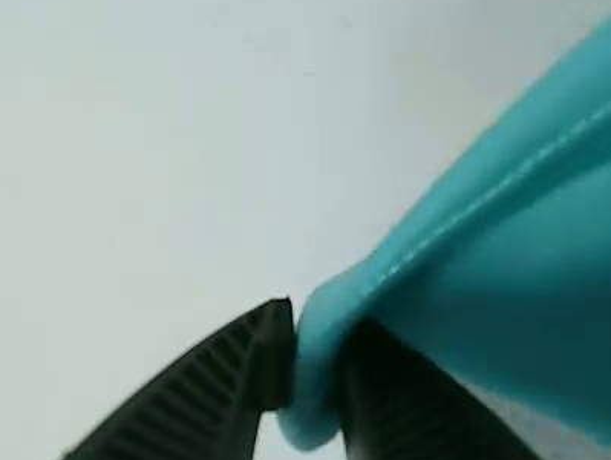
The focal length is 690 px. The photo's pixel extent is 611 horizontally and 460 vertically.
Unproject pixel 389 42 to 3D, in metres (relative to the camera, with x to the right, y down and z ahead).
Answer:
(0.034, -0.075, 0.273)

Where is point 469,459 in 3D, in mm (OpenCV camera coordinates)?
(21, 29, 90)

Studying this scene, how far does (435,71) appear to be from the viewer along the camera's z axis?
0.904 feet

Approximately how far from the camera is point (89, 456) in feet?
0.302

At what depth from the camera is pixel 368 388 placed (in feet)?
0.351

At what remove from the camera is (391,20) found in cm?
27.1

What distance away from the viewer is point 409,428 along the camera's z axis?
9.6 cm

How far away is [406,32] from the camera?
271mm

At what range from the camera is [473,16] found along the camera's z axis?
26.8 centimetres

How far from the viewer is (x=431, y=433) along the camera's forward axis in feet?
0.313

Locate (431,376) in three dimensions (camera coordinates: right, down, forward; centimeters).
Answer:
(2.0, 2.3, 10.8)

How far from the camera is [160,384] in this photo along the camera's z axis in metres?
0.107
